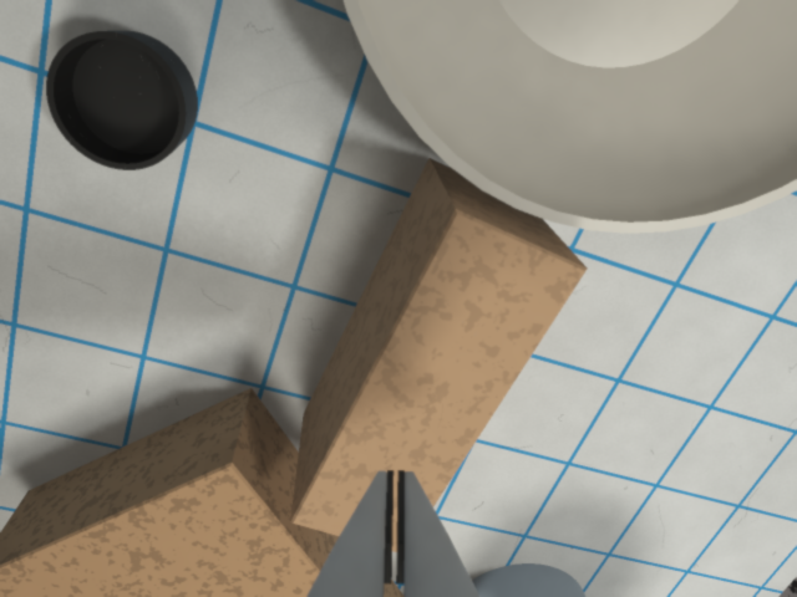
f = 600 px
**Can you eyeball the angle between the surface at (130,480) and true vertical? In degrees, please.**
Roughly 0 deg

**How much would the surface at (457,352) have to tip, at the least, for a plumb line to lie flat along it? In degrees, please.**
Roughly 90 deg

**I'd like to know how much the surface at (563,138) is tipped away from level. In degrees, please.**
Roughly 39 deg

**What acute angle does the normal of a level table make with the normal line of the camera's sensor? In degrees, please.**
Roughly 26 deg

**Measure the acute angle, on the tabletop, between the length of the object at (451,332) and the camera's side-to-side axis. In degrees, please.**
Roughly 65 deg

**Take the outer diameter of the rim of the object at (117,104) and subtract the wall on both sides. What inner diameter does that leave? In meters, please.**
Roughly 0.04 m

